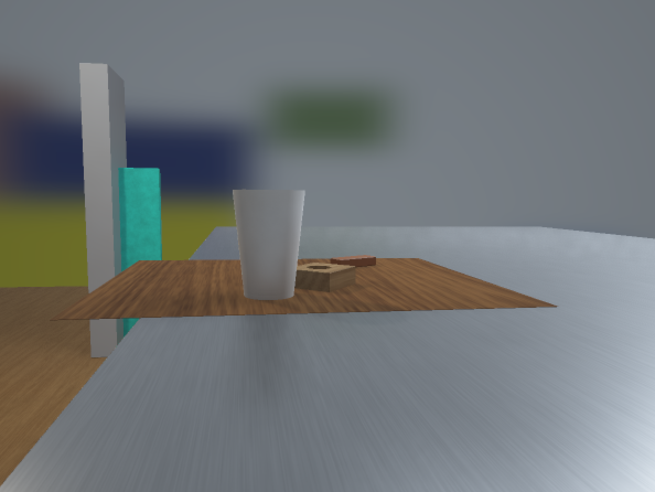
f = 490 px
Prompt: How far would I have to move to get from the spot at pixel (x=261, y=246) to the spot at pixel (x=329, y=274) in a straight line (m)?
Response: 0.085 meters.

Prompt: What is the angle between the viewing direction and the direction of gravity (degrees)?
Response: 84°.

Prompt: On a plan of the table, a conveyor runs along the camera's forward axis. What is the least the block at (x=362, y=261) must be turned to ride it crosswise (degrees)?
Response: 39°.

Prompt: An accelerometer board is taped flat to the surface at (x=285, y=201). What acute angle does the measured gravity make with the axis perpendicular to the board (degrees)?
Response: 84°.

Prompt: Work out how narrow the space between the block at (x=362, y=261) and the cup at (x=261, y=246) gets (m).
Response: 0.171 meters.

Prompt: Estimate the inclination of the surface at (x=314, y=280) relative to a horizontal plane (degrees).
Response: 90°.

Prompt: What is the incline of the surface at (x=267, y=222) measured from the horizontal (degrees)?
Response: 84°.

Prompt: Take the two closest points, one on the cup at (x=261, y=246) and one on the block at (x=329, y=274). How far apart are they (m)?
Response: 0.019 meters.

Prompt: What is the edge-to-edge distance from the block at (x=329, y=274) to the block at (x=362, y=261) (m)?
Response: 0.092 meters.

